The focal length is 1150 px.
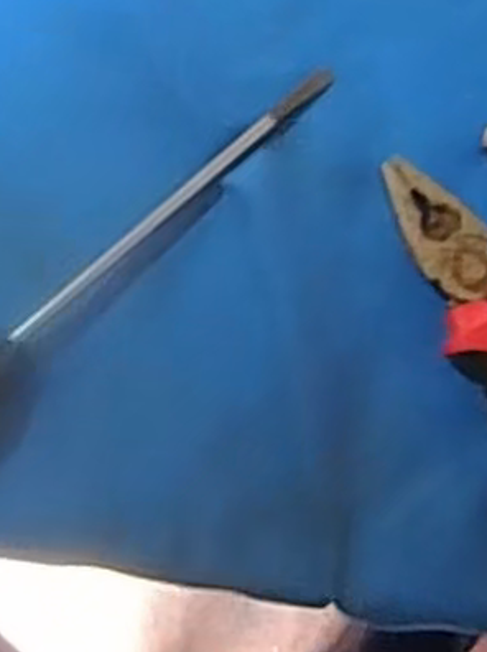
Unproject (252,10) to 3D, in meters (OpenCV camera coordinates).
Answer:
(0.003, -0.113, 0.414)

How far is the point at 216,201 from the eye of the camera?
0.401 m

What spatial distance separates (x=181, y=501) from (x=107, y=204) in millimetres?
108

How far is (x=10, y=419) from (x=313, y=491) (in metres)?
0.106

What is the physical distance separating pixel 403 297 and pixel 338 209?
38 millimetres

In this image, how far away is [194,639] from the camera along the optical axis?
1007 mm

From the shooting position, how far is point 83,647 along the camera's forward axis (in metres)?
1.004

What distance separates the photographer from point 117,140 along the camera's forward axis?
0.413 metres

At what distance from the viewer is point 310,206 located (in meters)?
0.401

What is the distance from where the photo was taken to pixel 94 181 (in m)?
0.413

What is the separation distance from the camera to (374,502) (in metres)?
0.387

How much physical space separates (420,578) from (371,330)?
84 mm

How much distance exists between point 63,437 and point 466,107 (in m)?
0.182

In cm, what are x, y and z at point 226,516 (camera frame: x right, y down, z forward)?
(-0.6, 6.5, 39.4)

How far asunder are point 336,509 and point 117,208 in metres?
0.131

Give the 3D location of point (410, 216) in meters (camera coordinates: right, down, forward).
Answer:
(0.056, -0.037, 0.387)

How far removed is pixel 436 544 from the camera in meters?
0.384

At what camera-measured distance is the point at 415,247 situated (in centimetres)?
38.7
